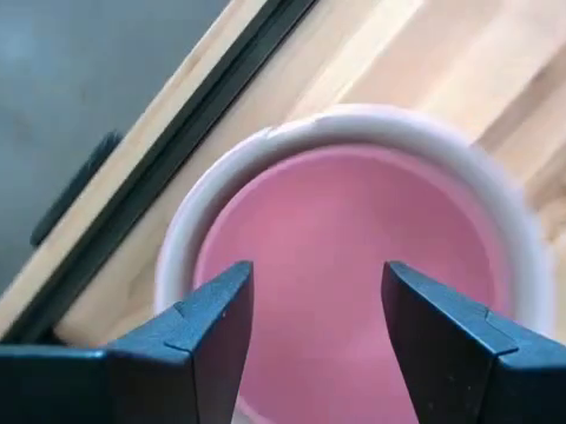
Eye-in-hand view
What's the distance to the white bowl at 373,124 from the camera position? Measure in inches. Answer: 6.8
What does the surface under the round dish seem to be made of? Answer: wood
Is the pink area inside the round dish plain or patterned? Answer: plain
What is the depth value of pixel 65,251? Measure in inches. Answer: 10.2
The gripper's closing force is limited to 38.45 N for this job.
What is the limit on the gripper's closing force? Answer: 38.45 N
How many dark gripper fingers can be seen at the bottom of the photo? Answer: two fingers
